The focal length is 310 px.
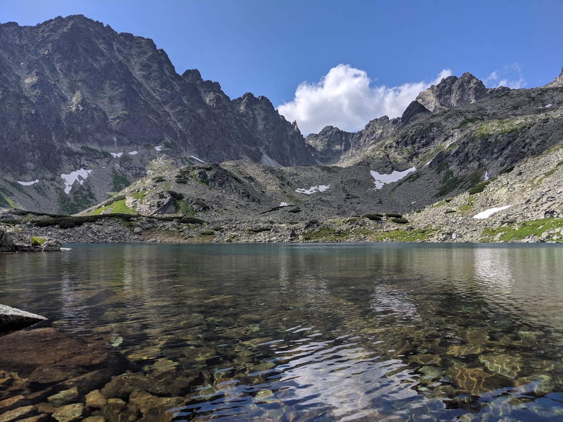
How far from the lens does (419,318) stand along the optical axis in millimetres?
16031

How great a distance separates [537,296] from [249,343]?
20042 mm

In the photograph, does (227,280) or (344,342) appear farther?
(227,280)

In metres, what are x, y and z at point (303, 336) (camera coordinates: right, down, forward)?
(0.96, 5.43, 13.47)

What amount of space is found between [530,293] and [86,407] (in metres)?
26.2

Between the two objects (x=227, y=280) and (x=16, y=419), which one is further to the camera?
(x=227, y=280)

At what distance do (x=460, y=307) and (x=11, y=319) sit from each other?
23.4 meters

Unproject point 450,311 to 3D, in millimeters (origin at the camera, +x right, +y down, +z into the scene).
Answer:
(9416, 5586, 17391)

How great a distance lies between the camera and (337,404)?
8.16 meters

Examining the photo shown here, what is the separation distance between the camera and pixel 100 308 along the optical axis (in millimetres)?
18484

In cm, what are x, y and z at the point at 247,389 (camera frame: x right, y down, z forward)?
(-97, 507, 887)

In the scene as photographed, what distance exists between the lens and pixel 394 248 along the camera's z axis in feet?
260

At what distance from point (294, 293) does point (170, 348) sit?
40.3ft

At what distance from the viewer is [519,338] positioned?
1280cm

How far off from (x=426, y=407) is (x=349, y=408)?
1934 millimetres

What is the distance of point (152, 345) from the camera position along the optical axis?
1237 cm

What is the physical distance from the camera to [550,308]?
17547 millimetres

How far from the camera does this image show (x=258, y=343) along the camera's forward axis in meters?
12.7

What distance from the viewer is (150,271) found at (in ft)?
123

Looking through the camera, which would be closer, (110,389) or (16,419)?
(16,419)

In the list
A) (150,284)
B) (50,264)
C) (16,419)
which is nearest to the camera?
(16,419)

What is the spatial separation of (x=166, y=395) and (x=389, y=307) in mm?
13491

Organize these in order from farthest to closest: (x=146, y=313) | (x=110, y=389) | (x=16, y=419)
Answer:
(x=146, y=313) > (x=110, y=389) > (x=16, y=419)
